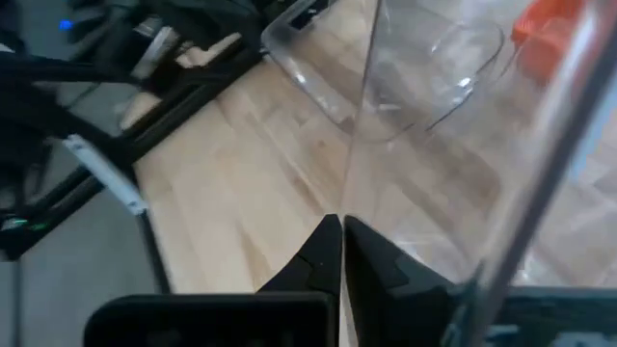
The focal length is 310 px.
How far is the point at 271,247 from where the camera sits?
15.32 inches

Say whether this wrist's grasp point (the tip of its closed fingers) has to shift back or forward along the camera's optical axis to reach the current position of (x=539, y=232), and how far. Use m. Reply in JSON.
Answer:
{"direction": "forward", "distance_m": 0.182}

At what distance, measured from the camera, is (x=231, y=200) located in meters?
0.44

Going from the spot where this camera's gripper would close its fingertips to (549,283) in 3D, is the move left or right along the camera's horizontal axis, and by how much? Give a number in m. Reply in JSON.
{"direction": "right", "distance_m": 0.200}

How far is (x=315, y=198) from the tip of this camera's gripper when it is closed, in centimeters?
28.6

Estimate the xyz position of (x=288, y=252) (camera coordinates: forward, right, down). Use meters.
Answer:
(0.378, -0.028, 0.093)

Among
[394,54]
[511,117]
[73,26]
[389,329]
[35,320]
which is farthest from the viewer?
[35,320]

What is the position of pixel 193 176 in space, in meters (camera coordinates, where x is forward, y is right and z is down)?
(0.492, -0.188, 0.002)

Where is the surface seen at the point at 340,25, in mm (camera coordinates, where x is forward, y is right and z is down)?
(512, 47, -248)

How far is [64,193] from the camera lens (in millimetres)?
581

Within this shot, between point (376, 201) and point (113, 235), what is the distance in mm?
430

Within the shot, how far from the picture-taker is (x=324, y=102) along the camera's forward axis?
0.46 metres

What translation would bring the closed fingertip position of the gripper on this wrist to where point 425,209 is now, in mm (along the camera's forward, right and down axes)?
(231, 113, 19)

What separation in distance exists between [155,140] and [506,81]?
0.55 meters

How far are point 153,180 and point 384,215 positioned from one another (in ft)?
1.28

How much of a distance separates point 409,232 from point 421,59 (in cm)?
24.3

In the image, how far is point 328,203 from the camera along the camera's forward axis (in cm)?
38.6

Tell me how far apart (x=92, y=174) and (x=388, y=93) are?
1.795 feet

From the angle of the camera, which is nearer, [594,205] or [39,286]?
[594,205]

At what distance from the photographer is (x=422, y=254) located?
1.055 ft

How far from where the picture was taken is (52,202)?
581 millimetres

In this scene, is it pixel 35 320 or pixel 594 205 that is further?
pixel 35 320

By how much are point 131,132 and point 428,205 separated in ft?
1.75

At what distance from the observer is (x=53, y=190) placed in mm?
588

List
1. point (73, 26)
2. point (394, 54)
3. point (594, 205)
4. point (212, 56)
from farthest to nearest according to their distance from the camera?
point (73, 26) > point (212, 56) > point (394, 54) > point (594, 205)

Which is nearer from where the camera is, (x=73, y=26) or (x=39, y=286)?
(x=73, y=26)

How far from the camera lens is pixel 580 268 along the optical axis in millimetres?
269
